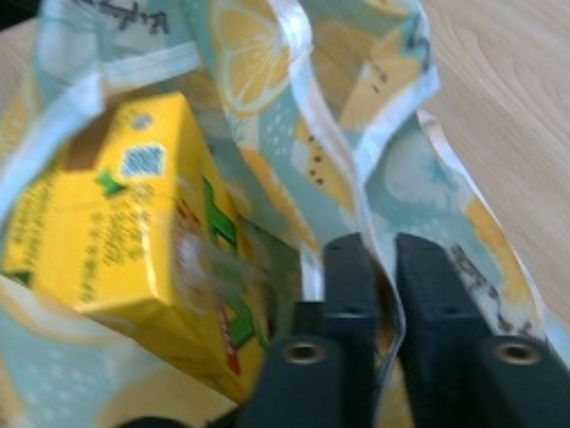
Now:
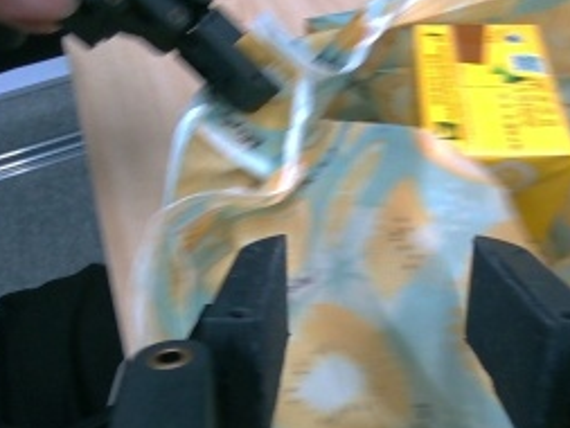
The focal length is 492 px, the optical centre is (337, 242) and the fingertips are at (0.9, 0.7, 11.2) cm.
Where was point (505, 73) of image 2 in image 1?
[110, 180]
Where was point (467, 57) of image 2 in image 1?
[79, 161]
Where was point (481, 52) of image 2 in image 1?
[98, 151]
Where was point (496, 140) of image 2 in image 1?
[70, 289]
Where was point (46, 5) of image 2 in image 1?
out of view
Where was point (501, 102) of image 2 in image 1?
[90, 228]
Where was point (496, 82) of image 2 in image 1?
[96, 196]
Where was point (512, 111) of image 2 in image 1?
[97, 241]
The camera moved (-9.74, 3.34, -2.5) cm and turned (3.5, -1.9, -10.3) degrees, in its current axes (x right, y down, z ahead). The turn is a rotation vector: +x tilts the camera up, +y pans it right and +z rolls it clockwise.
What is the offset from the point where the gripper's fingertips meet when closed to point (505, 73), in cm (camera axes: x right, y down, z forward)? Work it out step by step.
Same point in image 1: (110, 180)
Lens distortion: small
Without the rotation = (110, 180) rotated by (-3.5, 1.9, 10.3) degrees = (143, 174)
Shift in x = 143 - 505 = -362 px
Pixels from centre = 143 - 337 = -194 px
Depth = (focal length · move right - pixels from centre · move ahead) / shift = (492 · (-9.74) - (-194) · (-2.5)) / (-362) = (-4792.08 - 485) / (-362) = -5277.08 / (-362) = 14.6 cm
Right of the camera = (x - centre x) · depth / focal length = (505 - 337) · 14.6 / 492 = 5.0 cm
Down from the camera = (y - centre y) · depth / focal length = (73 - 242) · 14.6 / 492 = -5.0 cm
From the fingertips = (right, down, depth) - fingertips = (5.0, -5.0, 14.6) - (0.9, 0.7, 11.2) = (4.1, -5.7, 3.4) cm
If I closed now, would that point be between the fingertips? no
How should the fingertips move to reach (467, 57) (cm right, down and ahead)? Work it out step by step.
Same point in image 1: (79, 161)
Lens distortion: small
Without the rotation = (79, 161) rotated by (-3.5, 1.9, 10.3) degrees = (117, 150)
Shift in x = 117 - 467 = -350 px
Pixels from centre = 117 - 337 = -220 px
Depth = (focal length · move right - pixels from centre · move ahead) / shift = (492 · (-9.74) - (-220) · (-2.5)) / (-350) = (-4792.08 - 550) / (-350) = -5342.08 / (-350) = 15.3 cm
Right of the camera = (x - centre x) · depth / focal length = (467 - 337) · 15.3 / 492 = 4.0 cm
Down from the camera = (y - centre y) · depth / focal length = (57 - 242) · 15.3 / 492 = -5.8 cm
From the fingertips = (right, down, depth) - fingertips = (4.0, -5.8, 15.3) - (0.9, 0.7, 11.2) = (3.1, -6.5, 4.1) cm
If I closed now, would that point be between the fingertips? no
